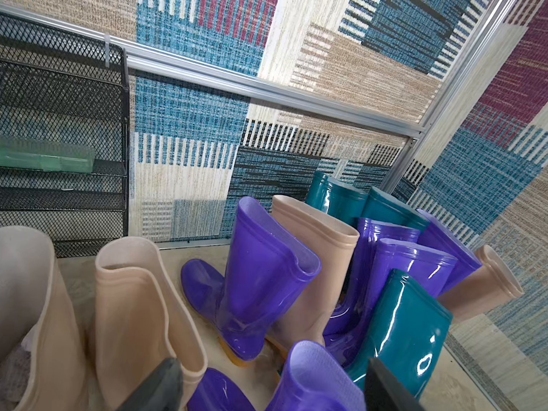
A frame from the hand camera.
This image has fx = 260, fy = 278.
Prompt: Numbering them 1 and 2 from the right in this photo, which gets number 1, the low purple boot near (x=244, y=299) or the beige boot near (x=5, y=294)?
Response: The low purple boot

Prompt: Advising a photographer using on-camera flash on two matching objects: which risks being overexposed, the beige boot near (x=5, y=294) or the low purple boot near (x=244, y=299)?
Response: The beige boot

Prompt: When the beige boot near (x=5, y=294) is dragged toward the photo's centre, which side of it leads, left or right?
Response: Right

Prompt: If the gripper's shell got scuffed by the low purple boot near (x=244, y=299), which side, right or left in the camera's view, would the scuff most likely be on?
Response: Left

